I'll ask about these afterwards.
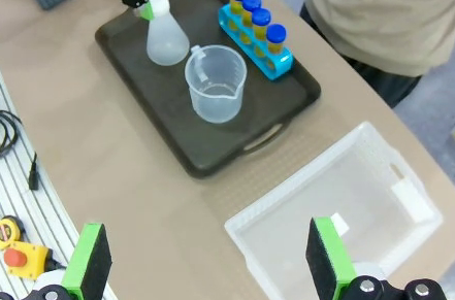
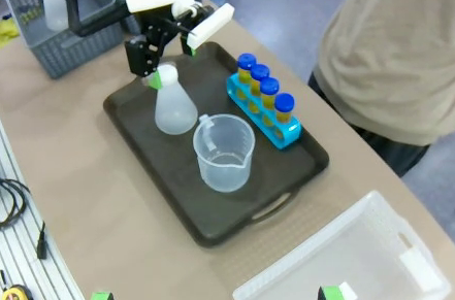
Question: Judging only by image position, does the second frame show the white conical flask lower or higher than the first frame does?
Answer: lower

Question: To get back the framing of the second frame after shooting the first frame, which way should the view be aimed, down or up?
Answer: up

